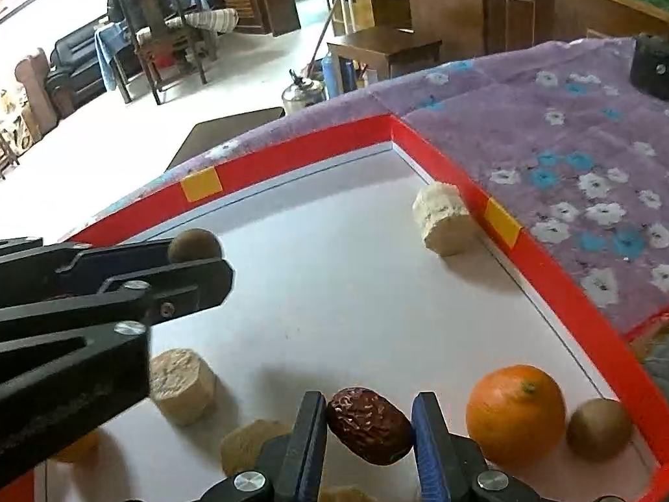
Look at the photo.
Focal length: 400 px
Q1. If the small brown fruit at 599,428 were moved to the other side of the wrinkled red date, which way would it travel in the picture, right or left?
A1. left

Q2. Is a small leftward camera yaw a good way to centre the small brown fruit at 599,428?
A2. no

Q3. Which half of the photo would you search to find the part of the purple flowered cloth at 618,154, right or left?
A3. right

